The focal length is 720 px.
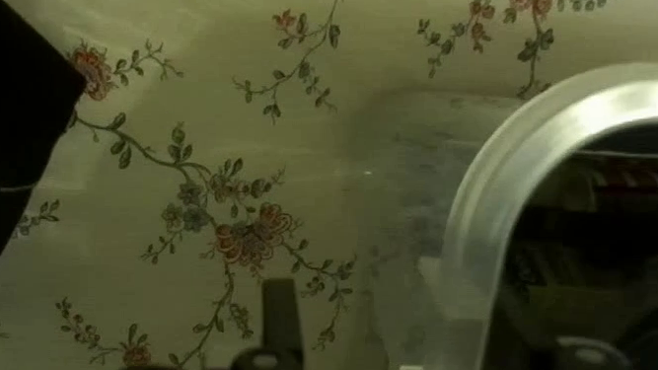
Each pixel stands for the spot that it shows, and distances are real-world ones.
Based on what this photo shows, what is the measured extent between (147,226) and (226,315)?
0.067 meters

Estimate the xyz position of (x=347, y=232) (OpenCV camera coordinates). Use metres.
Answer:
(0.010, 0.027, 0.403)

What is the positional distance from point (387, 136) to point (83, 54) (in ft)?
0.537

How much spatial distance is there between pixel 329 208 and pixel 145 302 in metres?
0.113

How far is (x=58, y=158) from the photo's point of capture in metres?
0.364

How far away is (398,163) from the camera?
40.2cm

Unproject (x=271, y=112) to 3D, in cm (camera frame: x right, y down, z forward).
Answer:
(-3.1, -3.8, 38.3)

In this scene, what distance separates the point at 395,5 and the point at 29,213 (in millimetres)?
219

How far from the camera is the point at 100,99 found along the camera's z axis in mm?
363

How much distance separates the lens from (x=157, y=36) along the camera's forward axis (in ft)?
1.192

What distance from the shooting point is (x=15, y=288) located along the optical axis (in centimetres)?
37.1

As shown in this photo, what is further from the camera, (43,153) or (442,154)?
(442,154)

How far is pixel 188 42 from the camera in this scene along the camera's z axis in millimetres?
367

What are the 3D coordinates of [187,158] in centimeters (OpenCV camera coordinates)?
(-7.5, -1.4, 37.8)

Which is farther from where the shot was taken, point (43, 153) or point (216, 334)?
point (216, 334)

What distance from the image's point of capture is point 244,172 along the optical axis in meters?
0.386

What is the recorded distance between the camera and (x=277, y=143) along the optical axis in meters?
0.387

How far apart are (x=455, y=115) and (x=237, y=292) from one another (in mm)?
153

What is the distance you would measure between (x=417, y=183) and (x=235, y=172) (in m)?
0.101

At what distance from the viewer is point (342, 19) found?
15.00 inches
